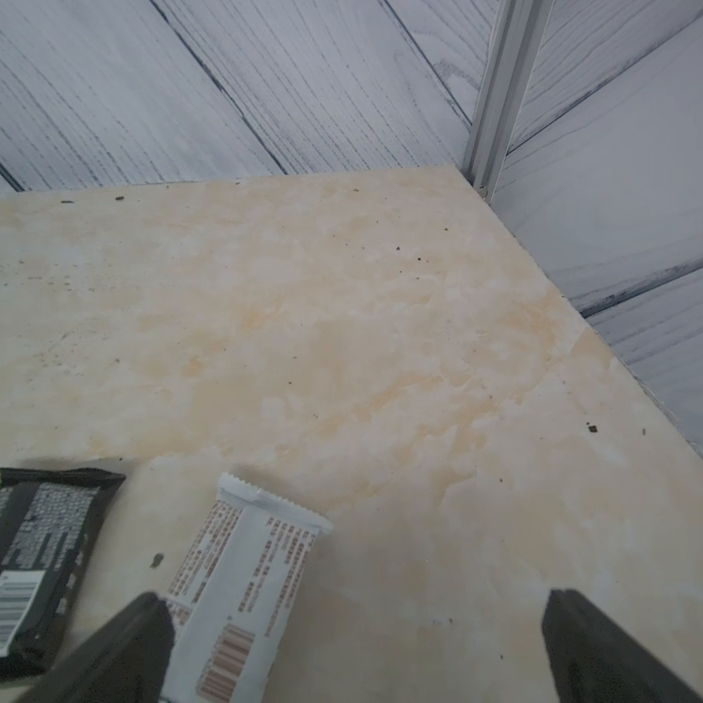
**Question:** I need to center on the white packet. Shift left or right?
1. right
2. left
**Answer:** 2.

**Question:** To aim at the white packet, must I shift up or down in what my camera sees?
1. up
2. down
**Answer:** 2.

**Question:** Project the fingertip-to-white packet vector onto the approach axis: how long is it?
1. 0.9 centimetres
2. 3.1 centimetres
3. 1.3 centimetres
4. 2.0 centimetres
**Answer:** 2.

